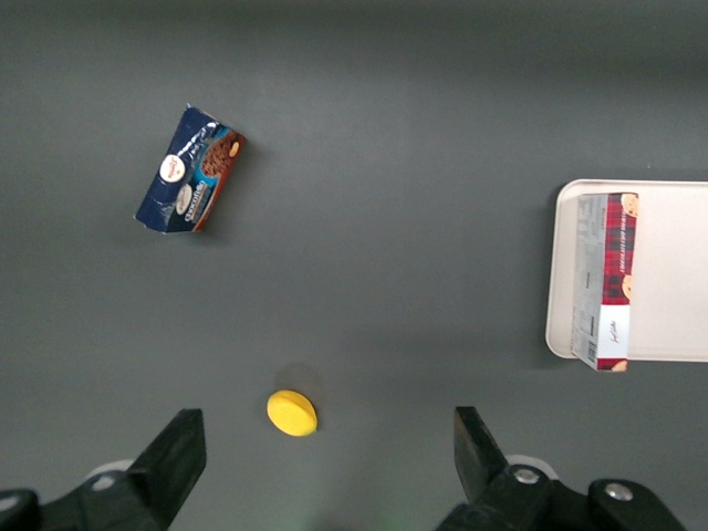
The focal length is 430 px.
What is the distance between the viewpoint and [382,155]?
2.047 ft

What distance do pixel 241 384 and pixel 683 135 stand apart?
0.753 metres

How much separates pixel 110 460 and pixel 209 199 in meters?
0.473

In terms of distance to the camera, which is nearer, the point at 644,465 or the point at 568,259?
the point at 568,259

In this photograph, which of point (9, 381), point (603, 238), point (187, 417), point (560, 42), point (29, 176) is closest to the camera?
point (187, 417)

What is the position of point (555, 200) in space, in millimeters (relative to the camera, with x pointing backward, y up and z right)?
(-626, 103, 291)

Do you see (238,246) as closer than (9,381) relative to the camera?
Yes

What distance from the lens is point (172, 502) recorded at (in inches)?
4.87

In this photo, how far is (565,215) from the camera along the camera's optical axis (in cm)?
62.2

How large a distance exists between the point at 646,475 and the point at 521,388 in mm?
251

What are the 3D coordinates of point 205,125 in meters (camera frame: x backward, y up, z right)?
(-0.506, 0.173, -0.180)

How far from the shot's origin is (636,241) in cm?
63.0

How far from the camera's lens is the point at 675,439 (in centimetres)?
67.4

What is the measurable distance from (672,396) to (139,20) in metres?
0.974

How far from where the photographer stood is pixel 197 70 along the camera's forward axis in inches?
24.19

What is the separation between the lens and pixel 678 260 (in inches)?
24.88

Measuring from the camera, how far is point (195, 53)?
61.1 centimetres

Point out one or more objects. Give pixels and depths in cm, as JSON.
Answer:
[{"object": "tray", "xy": [675, 271], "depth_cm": 63.5}, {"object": "red box", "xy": [604, 281], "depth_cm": 55.6}, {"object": "blue box", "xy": [191, 169], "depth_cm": 52.7}]
